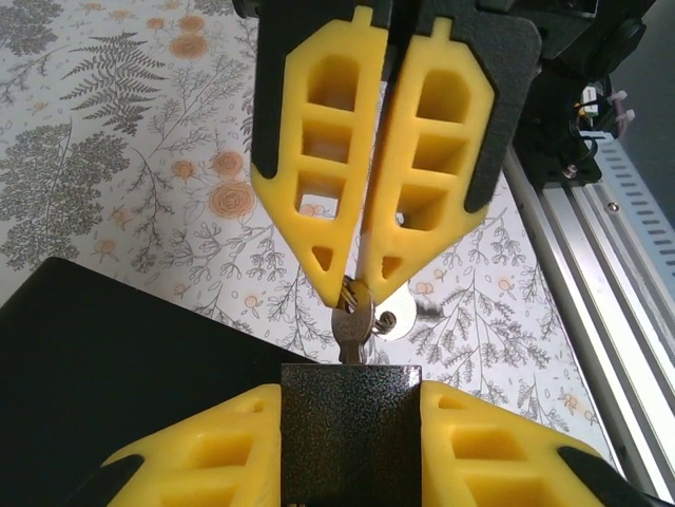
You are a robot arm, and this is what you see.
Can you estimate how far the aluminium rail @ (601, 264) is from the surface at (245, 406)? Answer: approximately 0.368 m
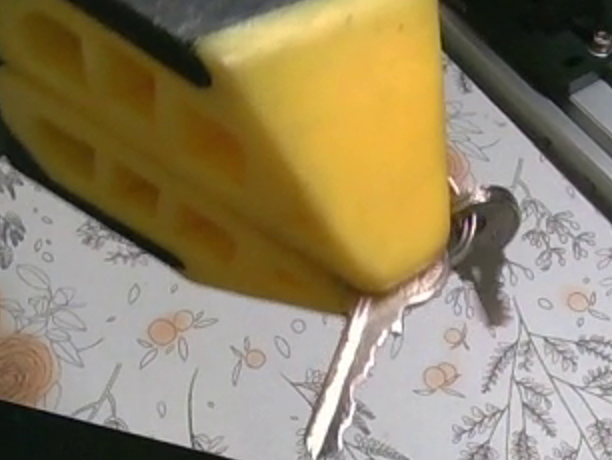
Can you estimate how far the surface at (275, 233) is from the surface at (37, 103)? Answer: approximately 0.039 m
